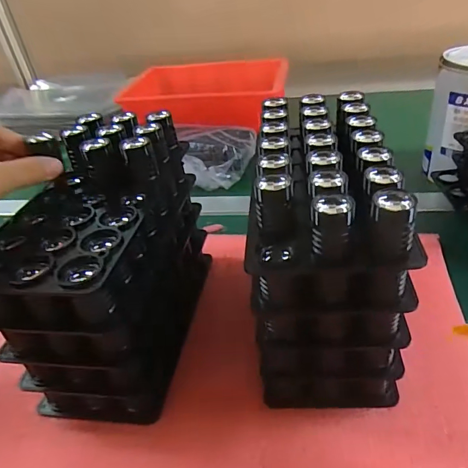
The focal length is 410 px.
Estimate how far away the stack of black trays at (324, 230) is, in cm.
32.1
